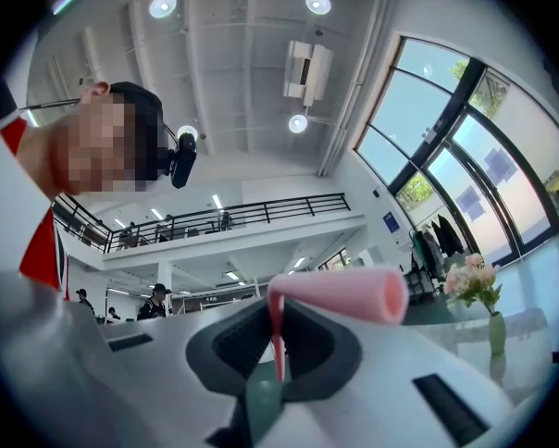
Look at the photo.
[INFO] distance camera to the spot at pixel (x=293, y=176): 4.84 meters.
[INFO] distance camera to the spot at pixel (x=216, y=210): 3.64 meters.
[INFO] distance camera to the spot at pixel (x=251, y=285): 2.82 meters.
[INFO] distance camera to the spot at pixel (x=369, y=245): 3.66 meters.
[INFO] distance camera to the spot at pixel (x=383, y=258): 3.18 meters.
